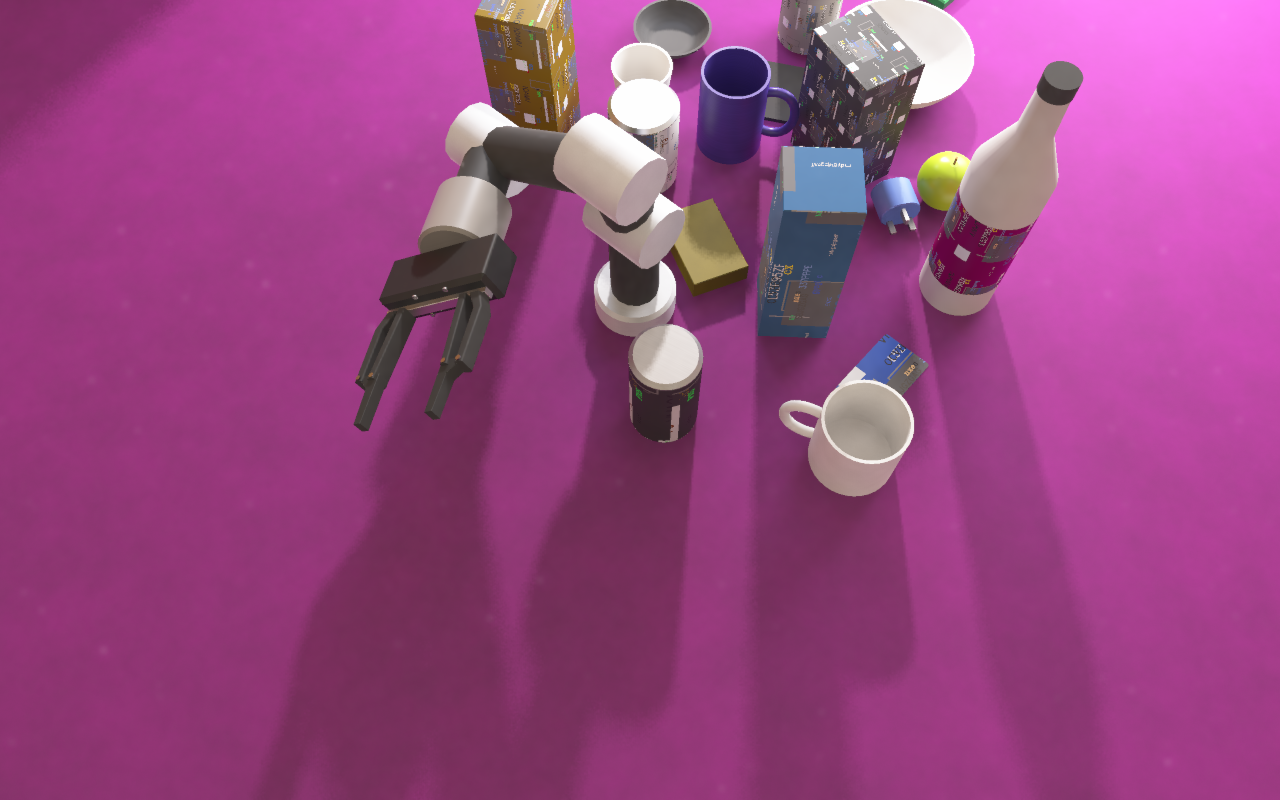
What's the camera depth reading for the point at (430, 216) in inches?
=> Estimated at 34.8 inches.
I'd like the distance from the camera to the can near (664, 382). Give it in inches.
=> About 34.0 inches from the camera.
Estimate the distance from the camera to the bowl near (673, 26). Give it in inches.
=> Around 47.4 inches.
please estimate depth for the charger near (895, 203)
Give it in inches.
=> Estimated at 41.4 inches.
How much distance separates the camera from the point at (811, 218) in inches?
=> 33.1 inches from the camera.
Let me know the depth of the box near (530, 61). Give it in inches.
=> Roughly 38.7 inches from the viewpoint.
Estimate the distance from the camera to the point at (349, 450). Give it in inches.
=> Somewhere near 38.1 inches.
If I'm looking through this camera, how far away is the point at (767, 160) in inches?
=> 44.1 inches.
